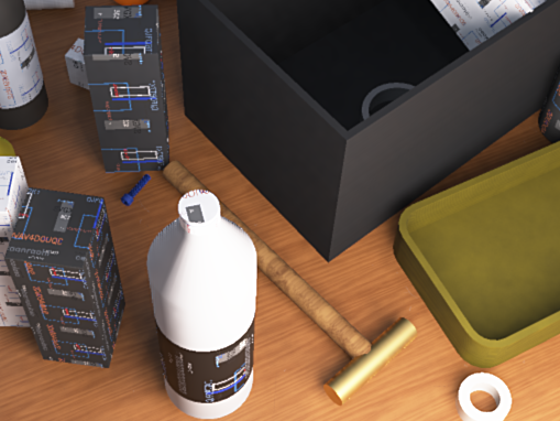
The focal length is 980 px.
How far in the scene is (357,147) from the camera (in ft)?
2.97

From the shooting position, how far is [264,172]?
107.1 centimetres

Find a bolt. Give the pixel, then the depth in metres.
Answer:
[134,191], 1.097 metres

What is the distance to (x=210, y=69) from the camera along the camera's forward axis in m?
1.04

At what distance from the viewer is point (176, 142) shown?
114.7 cm

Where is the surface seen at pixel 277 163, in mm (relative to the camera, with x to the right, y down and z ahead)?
(-2, -49, 1031)

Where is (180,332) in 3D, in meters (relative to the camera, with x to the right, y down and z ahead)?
(-0.081, 0.100, 0.812)

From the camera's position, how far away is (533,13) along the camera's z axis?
97.9 centimetres

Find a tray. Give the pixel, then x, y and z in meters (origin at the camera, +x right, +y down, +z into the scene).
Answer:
[544, 244], at (0.296, 0.038, 1.085)

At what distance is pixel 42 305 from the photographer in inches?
35.08

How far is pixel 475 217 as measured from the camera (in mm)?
1101

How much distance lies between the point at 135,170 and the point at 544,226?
468 mm

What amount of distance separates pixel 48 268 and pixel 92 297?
60mm

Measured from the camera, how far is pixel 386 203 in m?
1.06
